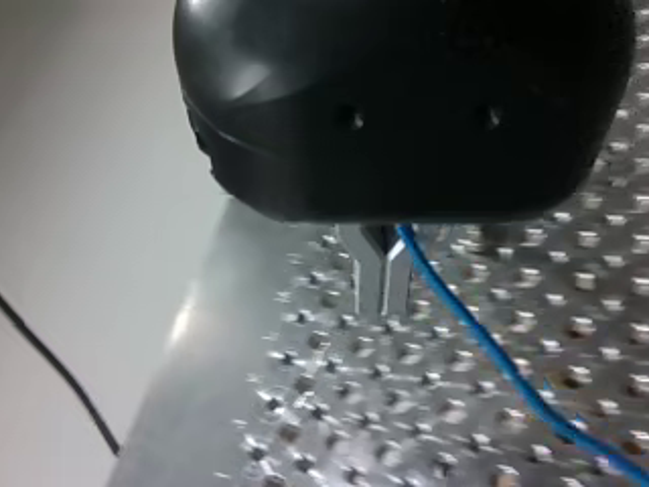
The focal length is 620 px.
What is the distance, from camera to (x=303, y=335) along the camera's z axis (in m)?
0.262

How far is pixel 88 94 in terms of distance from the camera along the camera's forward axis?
1.401ft

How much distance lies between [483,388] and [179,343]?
5.33 inches

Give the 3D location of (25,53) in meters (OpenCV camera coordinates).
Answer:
(-0.236, -0.149, 0.494)

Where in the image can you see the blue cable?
(473,329)

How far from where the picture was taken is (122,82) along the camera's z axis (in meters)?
0.423

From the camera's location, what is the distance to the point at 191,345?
0.276 meters

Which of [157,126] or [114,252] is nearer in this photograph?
[114,252]

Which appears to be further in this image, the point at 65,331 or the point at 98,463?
the point at 65,331

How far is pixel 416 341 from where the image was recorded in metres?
0.245

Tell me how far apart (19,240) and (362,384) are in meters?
0.230

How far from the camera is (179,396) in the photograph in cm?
26.3

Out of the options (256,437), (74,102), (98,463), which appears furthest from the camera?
(74,102)

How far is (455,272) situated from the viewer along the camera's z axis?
0.258 metres

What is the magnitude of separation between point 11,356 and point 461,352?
0.738 feet

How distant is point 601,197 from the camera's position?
0.258 meters

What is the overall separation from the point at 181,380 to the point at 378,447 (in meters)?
0.093

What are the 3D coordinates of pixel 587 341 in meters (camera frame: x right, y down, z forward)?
(0.096, 0.036, 0.225)
